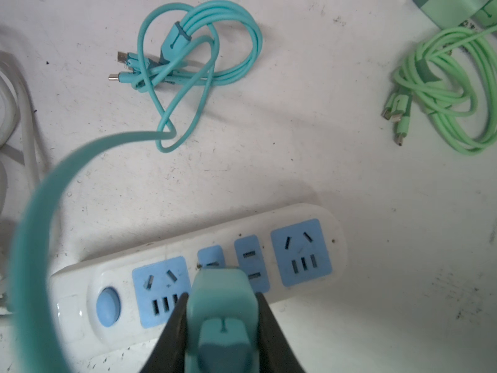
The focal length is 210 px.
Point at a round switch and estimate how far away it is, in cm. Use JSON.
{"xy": [108, 301], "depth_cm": 12.6}
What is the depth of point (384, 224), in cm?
16.7
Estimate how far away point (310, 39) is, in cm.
18.2
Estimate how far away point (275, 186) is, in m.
0.17
